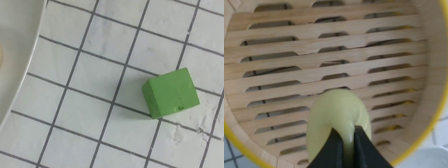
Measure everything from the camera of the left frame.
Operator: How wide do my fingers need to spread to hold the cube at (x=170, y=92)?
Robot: 5 cm
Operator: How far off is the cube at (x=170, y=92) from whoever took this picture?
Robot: 25 cm
